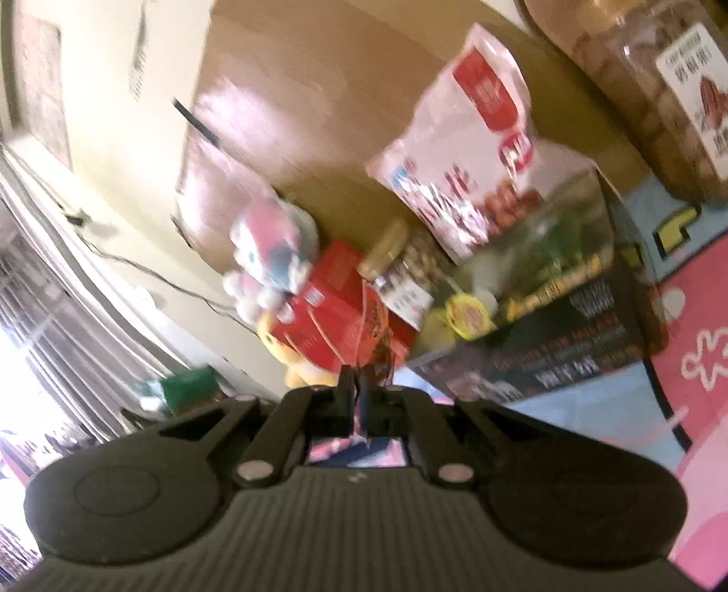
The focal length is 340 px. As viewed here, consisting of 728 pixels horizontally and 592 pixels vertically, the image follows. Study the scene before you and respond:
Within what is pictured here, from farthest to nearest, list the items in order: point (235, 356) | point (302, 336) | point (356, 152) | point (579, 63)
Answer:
1. point (235, 356)
2. point (302, 336)
3. point (356, 152)
4. point (579, 63)

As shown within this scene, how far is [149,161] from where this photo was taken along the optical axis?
2.030ft

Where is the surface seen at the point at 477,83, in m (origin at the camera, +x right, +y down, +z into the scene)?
(0.122, -0.212, 0.282)

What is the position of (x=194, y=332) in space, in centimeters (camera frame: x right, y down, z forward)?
(-44.4, 10.9, 85.2)

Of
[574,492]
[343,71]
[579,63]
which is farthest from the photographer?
[343,71]

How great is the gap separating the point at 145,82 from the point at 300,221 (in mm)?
434

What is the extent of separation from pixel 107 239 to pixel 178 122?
0.541 metres

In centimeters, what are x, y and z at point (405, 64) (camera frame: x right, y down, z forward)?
(5.5, -25.9, 32.0)

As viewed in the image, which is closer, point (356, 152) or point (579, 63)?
point (579, 63)

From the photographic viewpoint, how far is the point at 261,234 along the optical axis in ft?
1.616

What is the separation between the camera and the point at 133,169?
660 mm

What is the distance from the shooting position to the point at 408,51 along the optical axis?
0.306 metres

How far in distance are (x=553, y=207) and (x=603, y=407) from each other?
0.514 ft

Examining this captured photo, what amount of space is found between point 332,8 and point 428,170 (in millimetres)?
230

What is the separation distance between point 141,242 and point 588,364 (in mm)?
1063

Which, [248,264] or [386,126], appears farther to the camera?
[248,264]

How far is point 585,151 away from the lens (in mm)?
289

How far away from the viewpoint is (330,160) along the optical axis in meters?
0.459

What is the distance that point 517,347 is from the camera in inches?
8.11

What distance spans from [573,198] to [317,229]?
1.386 feet

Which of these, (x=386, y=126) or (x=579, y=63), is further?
(x=386, y=126)

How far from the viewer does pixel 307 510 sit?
4.6 centimetres

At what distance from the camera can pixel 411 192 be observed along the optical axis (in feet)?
1.239
